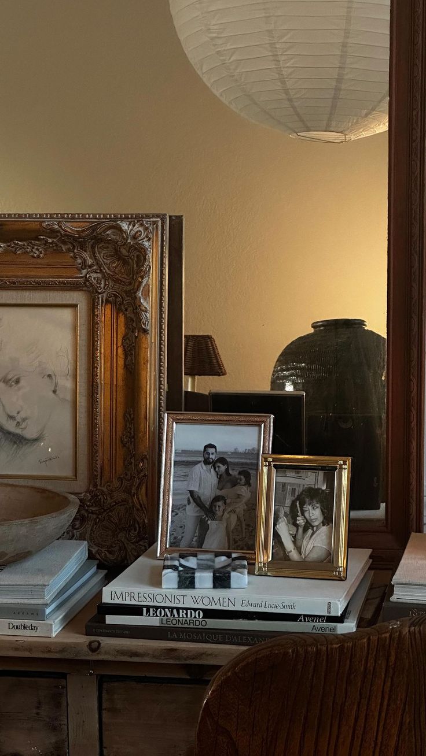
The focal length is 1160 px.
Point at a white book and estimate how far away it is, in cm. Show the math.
Location: (245, 598)
Endpoints: (102, 591), (354, 589)
Size in pixels = √((354 - 102)² + (591 - 589)²) = 252 px
Actual size ≈ 29.4 cm
Distance = focal length × actual size / size in pixels = 1160 × 29.4 / 252 = 135.3 cm
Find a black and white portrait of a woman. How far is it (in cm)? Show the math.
Location: (303, 517)
Endpoints: (303, 561), (304, 471)
Size in pixels = √((304 - 303)² + (561 - 471)²) = 90 px
Actual size ≈ 11.2 cm
Distance = focal length × actual size / size in pixels = 1160 × 11.2 / 90 = 144.4 cm
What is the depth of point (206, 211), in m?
1.670
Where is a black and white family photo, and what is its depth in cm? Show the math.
Location: (215, 487)
Endpoints: (210, 549), (219, 425)
Size in pixels = √((219 - 210)² + (549 - 425)²) = 124 px
Actual size ≈ 16.1 cm
Distance = focal length × actual size / size in pixels = 1160 × 16.1 / 124 = 150.6 cm
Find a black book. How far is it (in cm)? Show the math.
Location: (211, 614)
Endpoints: (98, 609), (342, 618)
Size in pixels = √((342 - 98)² + (618 - 609)²) = 244 px
Actual size ≈ 28.4 cm
Distance = focal length × actual size / size in pixels = 1160 × 28.4 / 244 = 135.0 cm
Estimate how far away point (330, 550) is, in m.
1.430
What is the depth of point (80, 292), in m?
1.645
